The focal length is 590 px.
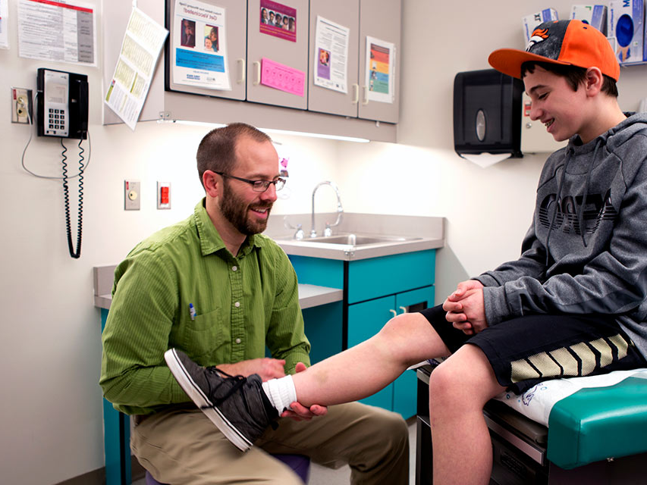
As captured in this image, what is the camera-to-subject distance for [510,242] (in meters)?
2.94

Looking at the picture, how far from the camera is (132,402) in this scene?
4.53ft

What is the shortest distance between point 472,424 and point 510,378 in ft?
0.40

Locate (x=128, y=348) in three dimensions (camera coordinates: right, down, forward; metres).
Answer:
(-0.45, 0.24, 1.37)

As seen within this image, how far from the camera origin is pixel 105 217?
7.41ft

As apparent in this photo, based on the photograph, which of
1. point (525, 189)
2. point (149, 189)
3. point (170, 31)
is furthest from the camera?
point (525, 189)

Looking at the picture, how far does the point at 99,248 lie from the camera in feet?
7.38

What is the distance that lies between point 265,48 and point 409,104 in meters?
1.12

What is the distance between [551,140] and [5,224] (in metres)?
2.22

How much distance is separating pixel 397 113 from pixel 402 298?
104cm

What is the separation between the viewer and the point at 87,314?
224cm

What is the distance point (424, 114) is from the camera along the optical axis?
125 inches

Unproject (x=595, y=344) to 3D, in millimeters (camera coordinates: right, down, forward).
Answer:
(588, 221, 1278)

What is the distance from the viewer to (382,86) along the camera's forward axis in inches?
122

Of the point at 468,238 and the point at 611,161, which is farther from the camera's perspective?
the point at 468,238

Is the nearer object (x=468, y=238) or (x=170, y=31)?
(x=170, y=31)

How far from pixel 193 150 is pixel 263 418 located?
61.9 inches

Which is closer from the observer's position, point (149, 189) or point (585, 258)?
point (585, 258)

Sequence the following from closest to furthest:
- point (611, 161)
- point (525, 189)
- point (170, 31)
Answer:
point (611, 161)
point (170, 31)
point (525, 189)

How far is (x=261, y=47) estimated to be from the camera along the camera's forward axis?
2.36 metres

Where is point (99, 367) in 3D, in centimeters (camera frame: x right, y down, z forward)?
(-86, 48, 227)

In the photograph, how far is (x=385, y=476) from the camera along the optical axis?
1.51 m

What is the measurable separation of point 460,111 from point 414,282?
2.90 ft
